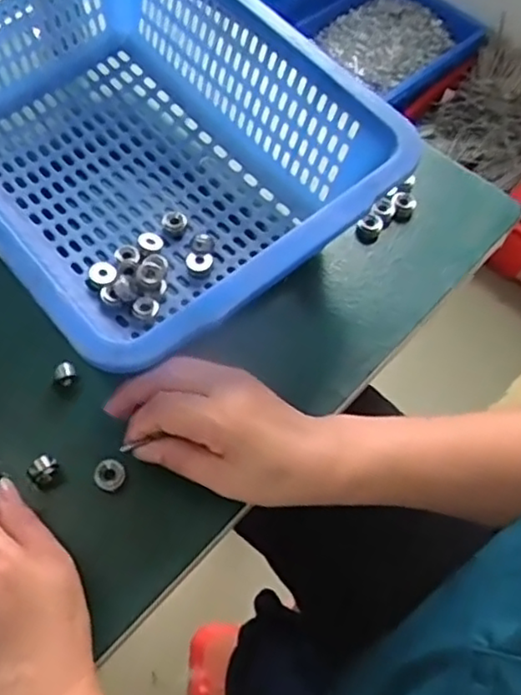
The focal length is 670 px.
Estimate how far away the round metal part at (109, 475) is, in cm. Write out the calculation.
Endpoints: (109, 458), (109, 493)
Real size ≈ 2.3 cm
Size in the image = 493 − 458 = 35 px
Distance = focal length × real size ÷ size in the image = 670 × 2.3 ÷ 35 = 44.0 cm
